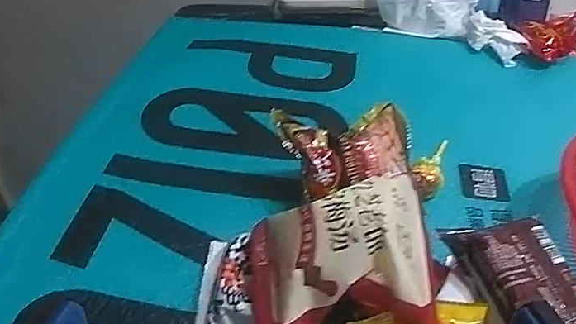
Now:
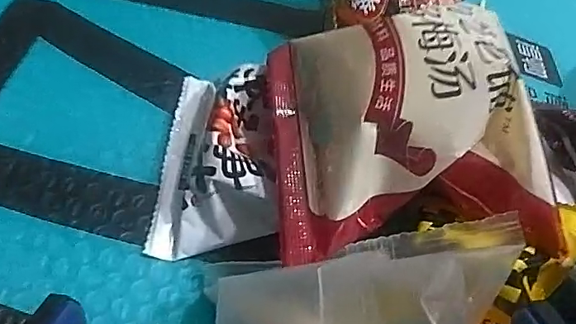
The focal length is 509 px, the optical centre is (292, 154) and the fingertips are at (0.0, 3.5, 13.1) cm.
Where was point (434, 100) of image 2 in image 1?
[333, 252]
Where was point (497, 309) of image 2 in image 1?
out of view
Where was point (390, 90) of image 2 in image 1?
[308, 249]
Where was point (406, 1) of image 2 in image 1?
[352, 171]
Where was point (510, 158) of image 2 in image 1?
[390, 279]
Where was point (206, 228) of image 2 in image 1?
out of view
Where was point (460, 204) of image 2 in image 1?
[365, 310]
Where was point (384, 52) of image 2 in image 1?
[306, 226]
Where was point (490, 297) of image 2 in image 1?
out of view
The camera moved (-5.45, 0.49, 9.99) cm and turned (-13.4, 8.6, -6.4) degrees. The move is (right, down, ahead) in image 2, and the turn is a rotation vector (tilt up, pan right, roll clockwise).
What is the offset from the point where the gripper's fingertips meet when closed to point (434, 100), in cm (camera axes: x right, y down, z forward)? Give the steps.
Match in image 1: (333, 252)
Lens distortion: small
With the camera's turn undone = (333, 252) rotated by (13.4, -8.6, 6.4) degrees = (252, 131)
Parallax in x = 252 - 434 = -182 px
Pixels from centre = 252 - 292 = -40 px
Depth = (focal length · move right - pixels from centre · move ahead) / parallax = (509 · (-5.45) - (-40) · 9.99) / (-182) = (-2774.05 - (-399.6)) / (-182) = -2374.45 / (-182) = 13.0 cm
Right of the camera = (x - centre x) · depth / focal length = (434 - 292) · 13.0 / 509 = 3.6 cm
Down from the camera = (y - centre y) · depth / focal length = (100 - 154) · 13.0 / 509 = -1.4 cm
From the fingertips = (right, down, depth) - fingertips = (3.6, -1.4, 13.0) - (0.0, 3.5, 13.1) = (3.6, -4.9, -0.1) cm
Between the fingers? no
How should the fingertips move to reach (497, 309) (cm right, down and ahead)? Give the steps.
Match in image 1: out of view, so can't triangulate
Depth by eye ≈ 13.0 cm
Right of the camera ≈ 5.7 cm
Down from the camera ≈ 4.4 cm
From the fingertips = (right, down, depth) - fingertips = (5.7, 4.4, 13.0) - (0.0, 3.5, 13.1) = (5.7, 0.9, -0.1) cm
Between the fingers? no
